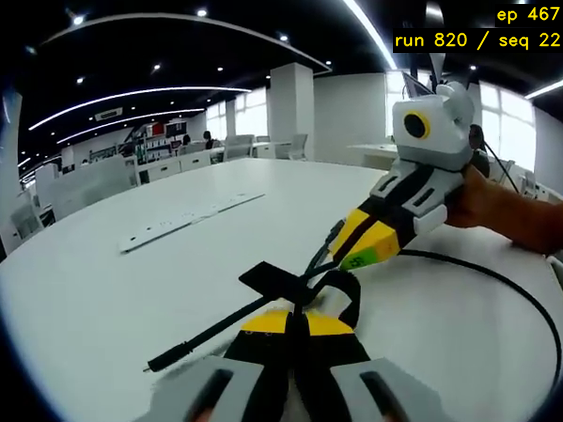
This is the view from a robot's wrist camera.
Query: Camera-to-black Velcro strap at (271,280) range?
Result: ~17.2 cm
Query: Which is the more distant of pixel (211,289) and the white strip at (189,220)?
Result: The white strip at (189,220)
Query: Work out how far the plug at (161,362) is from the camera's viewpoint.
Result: ~8.0 cm
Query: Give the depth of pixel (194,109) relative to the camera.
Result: ~610.8 cm
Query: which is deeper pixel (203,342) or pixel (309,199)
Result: Pixel (309,199)
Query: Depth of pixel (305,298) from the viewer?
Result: ~14.4 cm
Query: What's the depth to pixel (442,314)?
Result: ~10.4 cm
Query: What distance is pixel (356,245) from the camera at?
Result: ~14.7 cm
